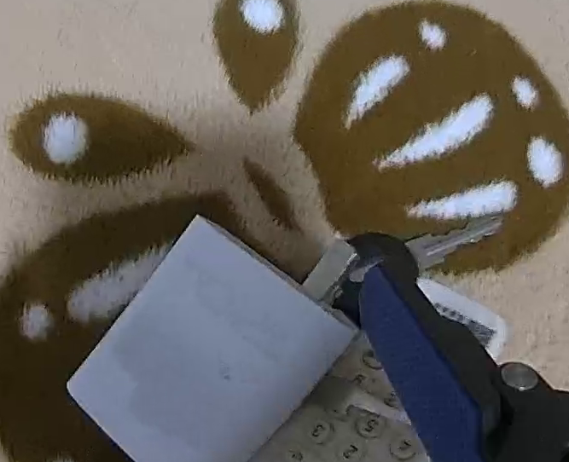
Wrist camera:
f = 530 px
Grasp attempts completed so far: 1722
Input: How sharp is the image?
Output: Slightly soft and grainy
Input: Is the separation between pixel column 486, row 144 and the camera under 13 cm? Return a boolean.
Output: False
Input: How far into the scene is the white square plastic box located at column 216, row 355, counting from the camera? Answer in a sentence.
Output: The depth is 12.6 cm.
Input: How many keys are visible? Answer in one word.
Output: One
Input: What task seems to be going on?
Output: A gripper seems to be picking up or placing a key among objects on a fuzzy patterned fabric.
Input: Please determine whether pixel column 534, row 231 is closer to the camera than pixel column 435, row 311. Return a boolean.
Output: False
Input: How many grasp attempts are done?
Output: 1722 grasp attempts
